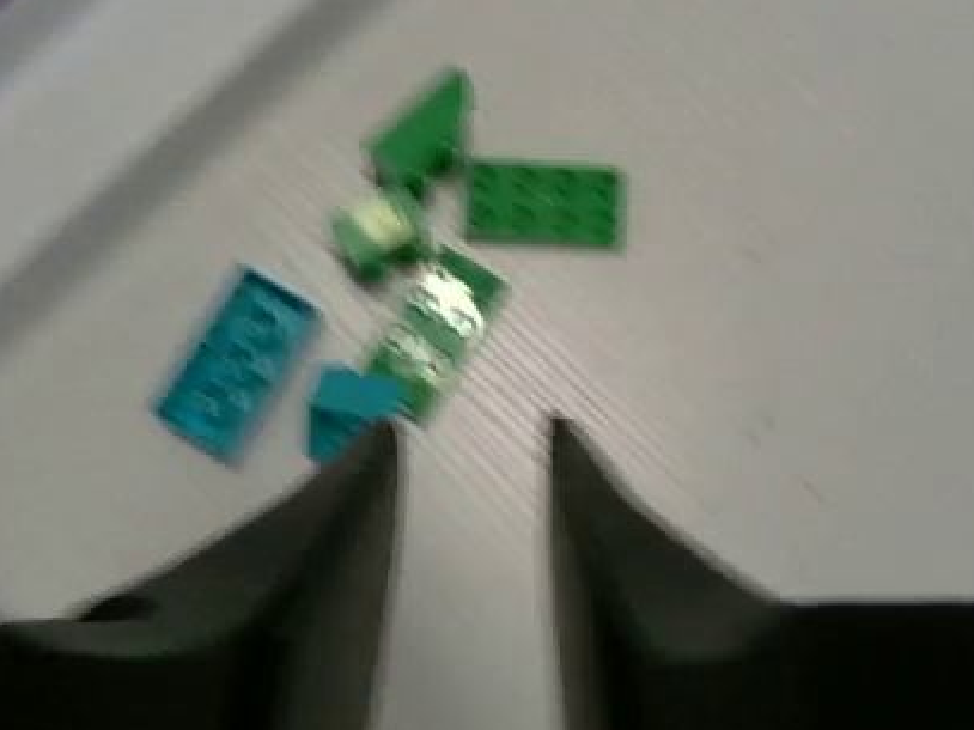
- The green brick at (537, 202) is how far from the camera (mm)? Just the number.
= 372
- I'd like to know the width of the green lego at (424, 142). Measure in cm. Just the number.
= 3.0
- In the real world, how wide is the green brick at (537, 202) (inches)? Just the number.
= 1.2
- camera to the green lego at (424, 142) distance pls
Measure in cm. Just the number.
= 36.5
